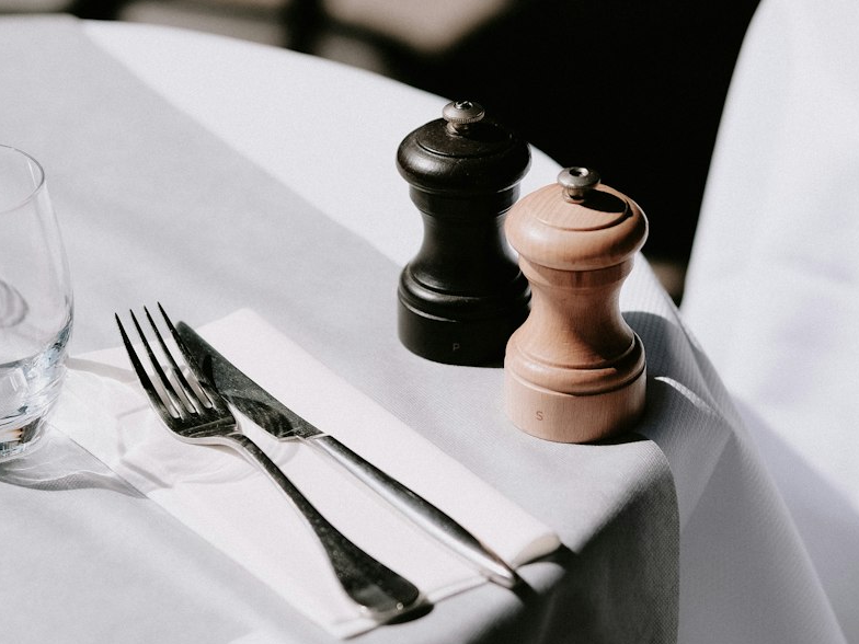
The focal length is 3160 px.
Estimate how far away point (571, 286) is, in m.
1.14
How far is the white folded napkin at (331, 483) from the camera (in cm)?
111.8
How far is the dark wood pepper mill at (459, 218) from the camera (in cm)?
118.3
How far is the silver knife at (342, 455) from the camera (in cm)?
112.5
